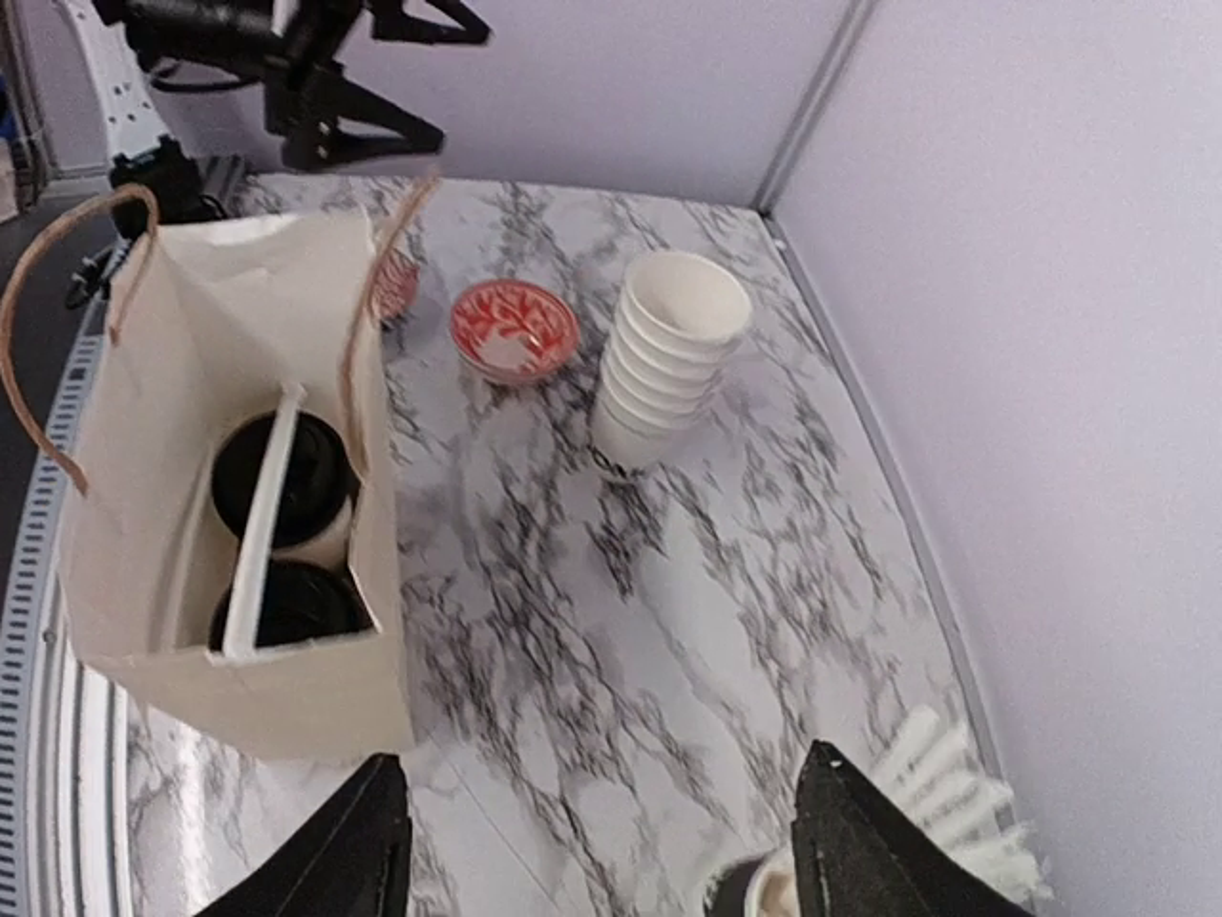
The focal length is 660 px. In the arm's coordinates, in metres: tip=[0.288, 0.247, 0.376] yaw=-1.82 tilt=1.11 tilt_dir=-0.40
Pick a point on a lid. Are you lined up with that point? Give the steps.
Lid: pixel (316, 491)
Spot straight below the gripper: (446, 847)
Offset right in the picture ≈ -0.100 m
Offset up in the picture ≈ 0.177 m
Picture right, in the arm's axes = (cos(yaw), sin(yaw)) = (cos(-1.82), sin(-1.82)) = (-0.247, -0.969)
Picture up, in the arm's axes = (-sin(yaw), cos(yaw)) = (0.969, -0.247)
Move = offset right * picture right + offset up * picture up = -0.100 * (-0.247, -0.969) + 0.177 * (0.969, -0.247) = (0.196, 0.053) m
Goal = tip + move = (0.288, 0.247) + (0.196, 0.053) = (0.484, 0.300) m
Distance to move = sqrt(0.196^2 + 0.053^2) = 0.203 m
Lined up (within 0.02 m)? 0.203 >= 0.02, so no
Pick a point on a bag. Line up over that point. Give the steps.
Bag: pixel (235, 314)
Spot straight below the gripper: (446, 847)
Offset right in the picture ≈ -0.157 m
Offset up in the picture ≈ 0.235 m
Picture right, in the arm's axes = (cos(yaw), sin(yaw)) = (cos(-1.82), sin(-1.82)) = (-0.247, -0.969)
Picture up, in the arm's axes = (-sin(yaw), cos(yaw)) = (0.969, -0.247)
Move = offset right * picture right + offset up * picture up = -0.157 * (-0.247, -0.969) + 0.235 * (0.969, -0.247) = (0.266, 0.094) m
Goal = tip + move = (0.288, 0.247) + (0.266, 0.094) = (0.554, 0.341) m
Distance to move = sqrt(0.266^2 + 0.094^2) = 0.282 m
Lined up before the move (within 0.02 m)? 0.282 >= 0.02, so no
